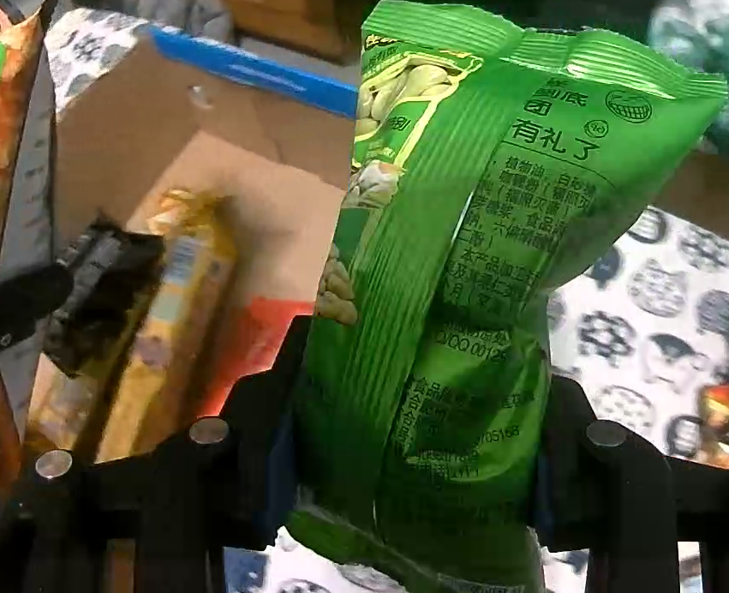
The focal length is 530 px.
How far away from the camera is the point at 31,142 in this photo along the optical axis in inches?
5.07

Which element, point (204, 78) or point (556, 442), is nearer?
point (556, 442)

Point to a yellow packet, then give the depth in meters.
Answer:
(172, 316), 0.305 meters

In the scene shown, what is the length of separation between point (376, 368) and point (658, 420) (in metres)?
0.281

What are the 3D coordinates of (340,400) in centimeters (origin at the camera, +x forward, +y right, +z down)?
(9.0, -0.4, 1.8)

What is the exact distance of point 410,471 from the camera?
0.087m

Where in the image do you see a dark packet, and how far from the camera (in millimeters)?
[104, 281], 296 millimeters

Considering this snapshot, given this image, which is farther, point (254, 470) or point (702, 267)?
point (702, 267)

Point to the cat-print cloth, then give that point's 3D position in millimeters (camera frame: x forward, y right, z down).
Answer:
(645,332), at (306, 178, 29)

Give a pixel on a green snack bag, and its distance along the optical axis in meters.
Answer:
(474, 205), 0.075 meters

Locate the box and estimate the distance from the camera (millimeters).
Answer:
(225, 160), 396 millimeters

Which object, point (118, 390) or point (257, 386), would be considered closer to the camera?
point (257, 386)

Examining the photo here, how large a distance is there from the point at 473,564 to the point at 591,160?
0.254ft

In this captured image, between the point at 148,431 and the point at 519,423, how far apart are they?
0.845 feet

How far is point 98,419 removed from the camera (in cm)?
29.9

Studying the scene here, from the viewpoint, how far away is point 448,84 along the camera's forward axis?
0.081 m

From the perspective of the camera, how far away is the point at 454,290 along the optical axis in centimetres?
7.9

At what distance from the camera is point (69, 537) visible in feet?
0.207

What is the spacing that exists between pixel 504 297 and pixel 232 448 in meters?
0.050

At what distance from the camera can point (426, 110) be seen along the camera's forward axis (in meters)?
0.081

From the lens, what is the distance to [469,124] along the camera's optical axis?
0.076 metres

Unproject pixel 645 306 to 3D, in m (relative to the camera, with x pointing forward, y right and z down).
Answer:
(0.310, 0.181, 0.012)
